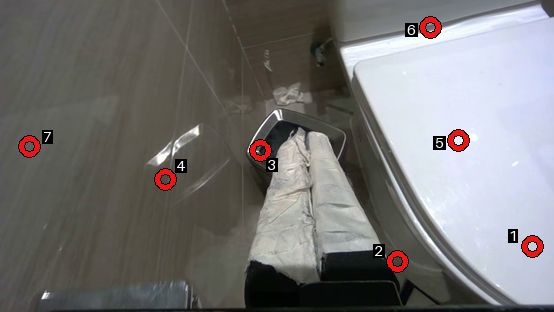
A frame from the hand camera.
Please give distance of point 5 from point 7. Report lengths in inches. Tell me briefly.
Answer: Just about 20.9 inches.
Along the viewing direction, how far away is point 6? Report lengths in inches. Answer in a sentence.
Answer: Point 6 sits about 23.2 inches away.
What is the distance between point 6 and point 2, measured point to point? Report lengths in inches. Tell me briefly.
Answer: Roughly 23.8 inches.
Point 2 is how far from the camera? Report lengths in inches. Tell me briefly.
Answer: 31.3 inches or so.
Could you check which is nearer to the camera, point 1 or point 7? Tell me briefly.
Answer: Going with point 7.
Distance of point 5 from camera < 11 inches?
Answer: No.
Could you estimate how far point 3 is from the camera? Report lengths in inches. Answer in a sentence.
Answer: I'd say 28.6 inches.
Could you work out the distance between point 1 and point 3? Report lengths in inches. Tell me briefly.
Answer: Straight line: 21.3 inches.
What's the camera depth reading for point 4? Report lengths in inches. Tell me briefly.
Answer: Roughly 14.6 inches.
